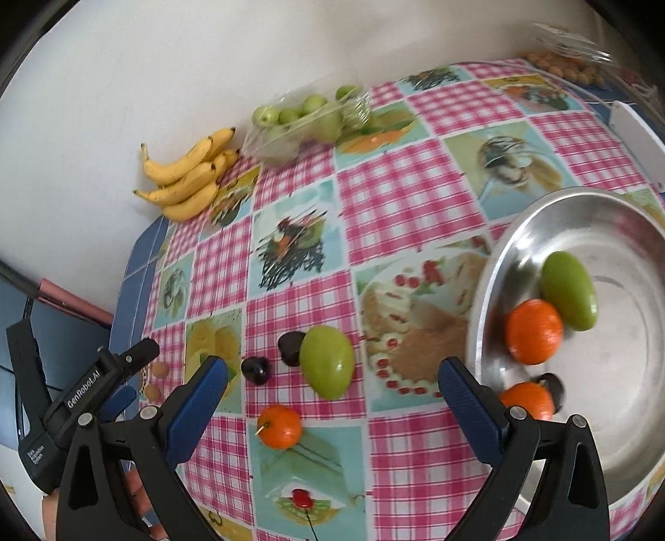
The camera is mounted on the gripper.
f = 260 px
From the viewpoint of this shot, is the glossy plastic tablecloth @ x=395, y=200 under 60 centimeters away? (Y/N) Y.
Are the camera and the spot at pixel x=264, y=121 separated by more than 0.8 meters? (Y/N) N.
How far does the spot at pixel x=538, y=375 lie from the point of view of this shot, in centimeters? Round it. 12 centimeters.
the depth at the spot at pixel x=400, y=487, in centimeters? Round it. 13 centimeters.
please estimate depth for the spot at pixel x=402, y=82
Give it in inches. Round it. 13 inches.
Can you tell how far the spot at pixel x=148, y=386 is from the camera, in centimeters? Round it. 28 centimeters.
